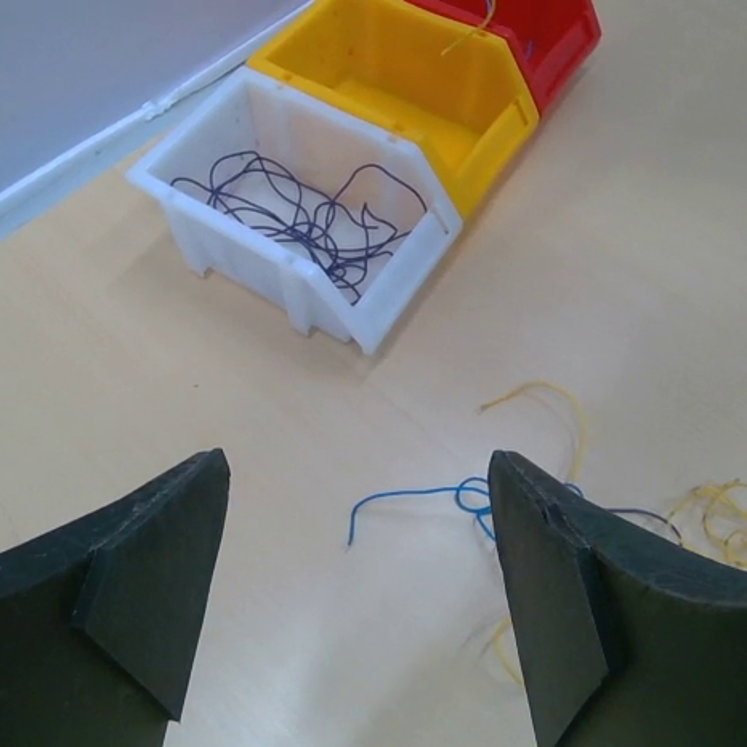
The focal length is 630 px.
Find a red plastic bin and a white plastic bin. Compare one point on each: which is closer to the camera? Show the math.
Red plastic bin: pixel (549, 32), depth ≈ 52.7 cm
White plastic bin: pixel (257, 113), depth ≈ 43.6 cm
Compare the depths: 43.6 < 52.7
Answer: white plastic bin
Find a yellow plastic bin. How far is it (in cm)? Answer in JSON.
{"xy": [371, 56], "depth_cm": 50.0}
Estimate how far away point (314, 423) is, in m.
0.40
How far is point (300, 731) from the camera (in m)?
0.32
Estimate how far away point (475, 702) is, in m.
0.33
